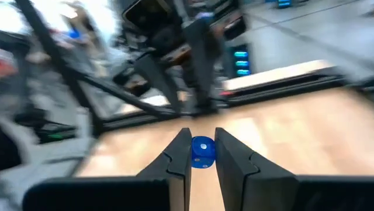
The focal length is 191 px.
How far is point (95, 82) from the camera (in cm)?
54.3
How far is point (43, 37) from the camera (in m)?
0.49
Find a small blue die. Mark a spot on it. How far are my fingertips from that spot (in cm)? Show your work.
Where the fingertips would meet: at (204, 137), depth ~ 10.9 cm
Small blue die: at (203, 153), depth ~ 9.7 cm
Ahead = object depth - fingertip depth = 9.7 - 10.9 = -1.2 cm
Right of the fingertips ~ -0.2 cm
Down from the fingertips ~ 0.6 cm
Total distance = sqrt(ahead**2 + right**2 + down**2) = sqrt((-1.2)**2 + (-0.2)**2 + 0.6**2) = 1.4 cm
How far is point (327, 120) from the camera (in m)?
0.40
